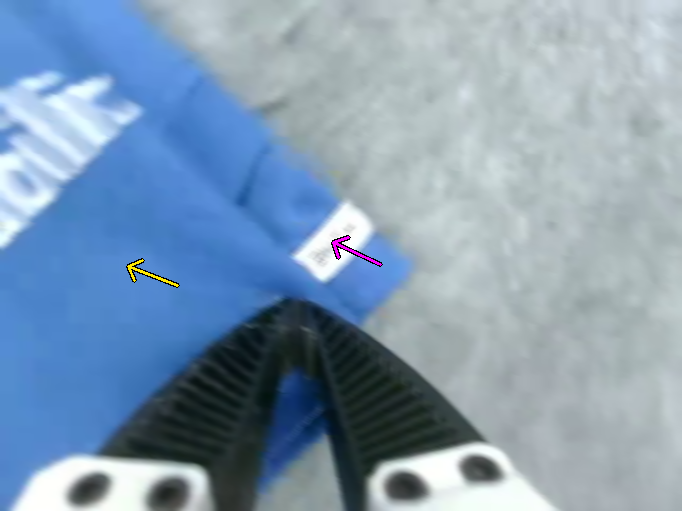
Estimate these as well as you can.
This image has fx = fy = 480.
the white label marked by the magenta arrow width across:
11 mm
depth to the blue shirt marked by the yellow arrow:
120 mm
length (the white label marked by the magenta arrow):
21 mm
